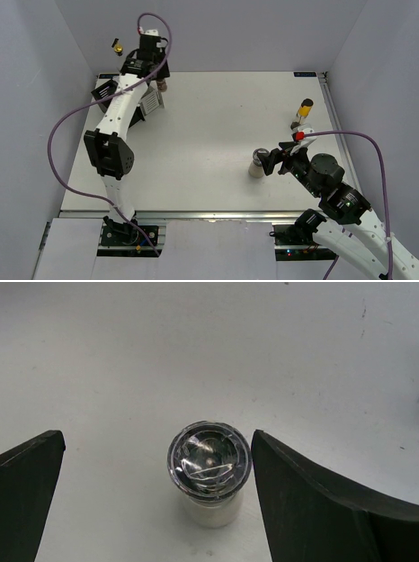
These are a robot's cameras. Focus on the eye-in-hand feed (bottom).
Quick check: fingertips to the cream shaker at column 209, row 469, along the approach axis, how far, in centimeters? 4
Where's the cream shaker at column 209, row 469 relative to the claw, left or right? right
